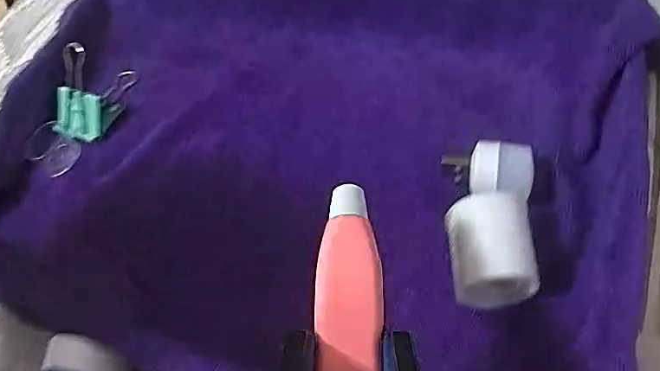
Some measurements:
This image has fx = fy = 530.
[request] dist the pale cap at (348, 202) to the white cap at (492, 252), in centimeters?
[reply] About 6 centimeters
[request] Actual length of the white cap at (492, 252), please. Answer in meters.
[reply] About 0.04 meters
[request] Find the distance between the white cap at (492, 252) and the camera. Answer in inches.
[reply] About 7 inches
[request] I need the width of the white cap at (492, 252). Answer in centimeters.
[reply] About 3 centimeters
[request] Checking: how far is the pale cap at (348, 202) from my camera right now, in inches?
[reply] About 5 inches
